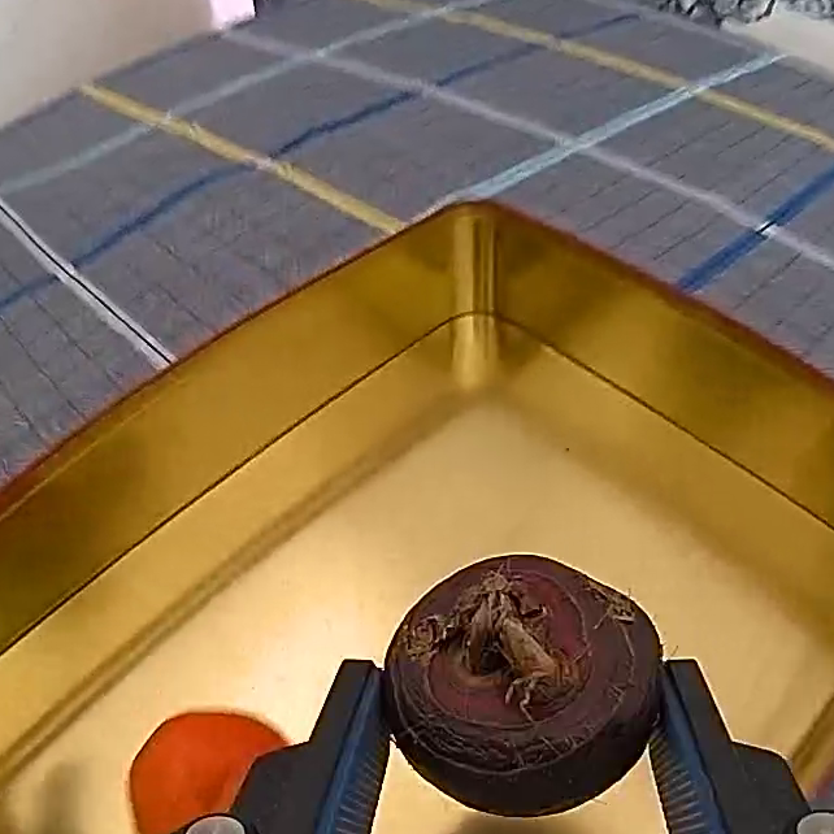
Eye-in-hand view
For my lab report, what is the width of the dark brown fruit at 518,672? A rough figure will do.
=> 4 cm
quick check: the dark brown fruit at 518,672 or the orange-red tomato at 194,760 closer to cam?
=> The dark brown fruit
